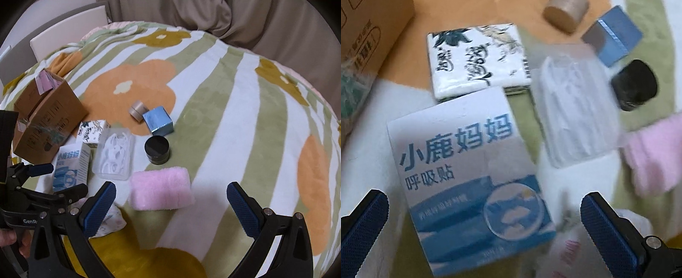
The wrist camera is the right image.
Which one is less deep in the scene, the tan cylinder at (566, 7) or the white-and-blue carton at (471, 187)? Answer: white-and-blue carton
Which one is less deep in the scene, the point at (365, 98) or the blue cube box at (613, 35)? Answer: point at (365, 98)
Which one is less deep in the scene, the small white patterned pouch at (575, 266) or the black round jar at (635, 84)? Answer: small white patterned pouch
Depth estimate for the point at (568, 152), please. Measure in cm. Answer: 15.1
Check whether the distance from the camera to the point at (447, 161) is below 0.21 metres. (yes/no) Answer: yes
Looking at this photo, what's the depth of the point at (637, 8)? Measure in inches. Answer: 8.0
